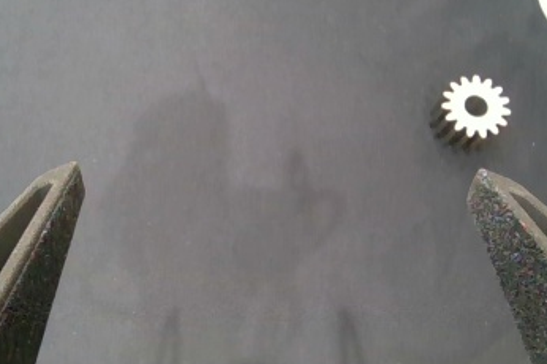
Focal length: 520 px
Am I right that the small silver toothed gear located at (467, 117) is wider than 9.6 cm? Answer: No.
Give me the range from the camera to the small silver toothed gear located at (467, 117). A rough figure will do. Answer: Roughly 12 in.
